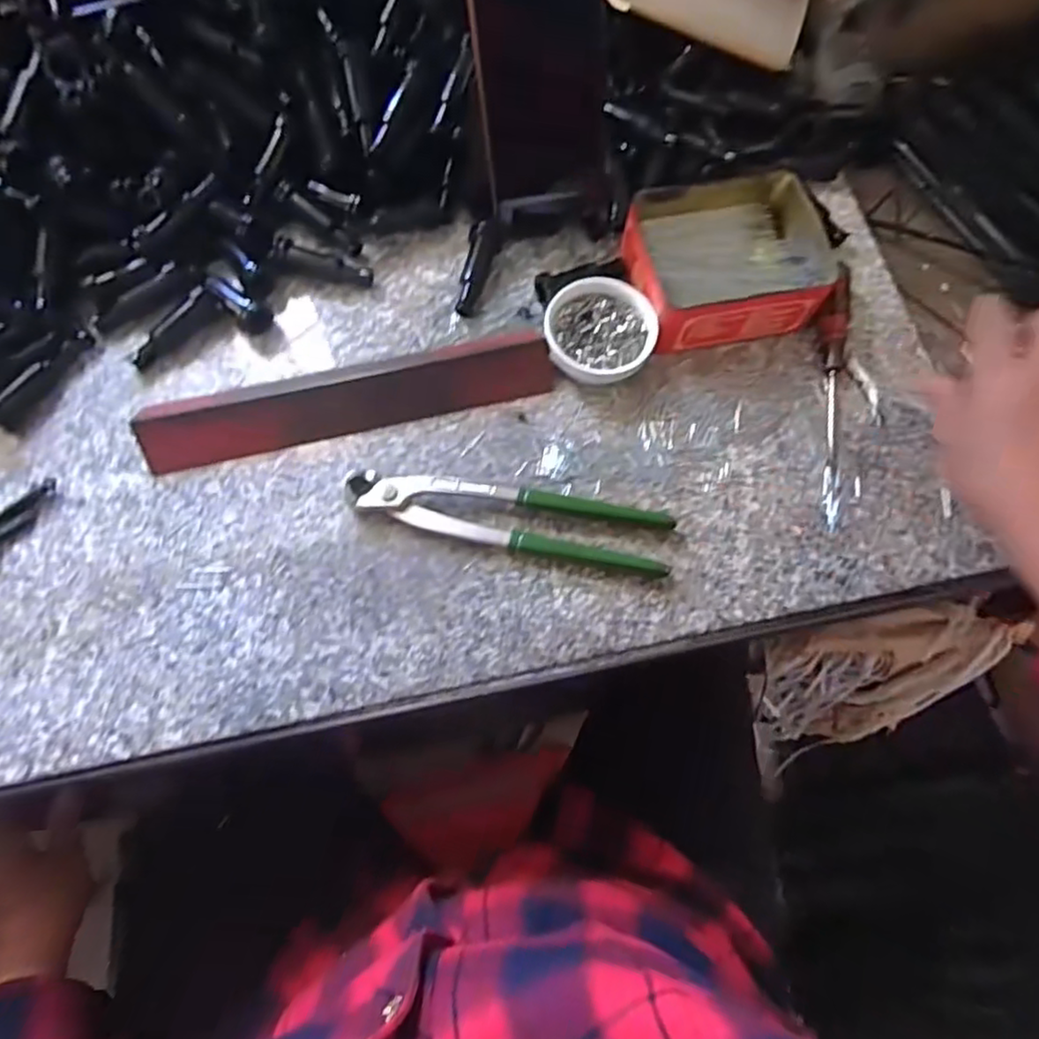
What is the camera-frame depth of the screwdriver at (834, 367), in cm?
44.6
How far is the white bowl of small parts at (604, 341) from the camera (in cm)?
44.7
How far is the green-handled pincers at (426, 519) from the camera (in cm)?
40.6
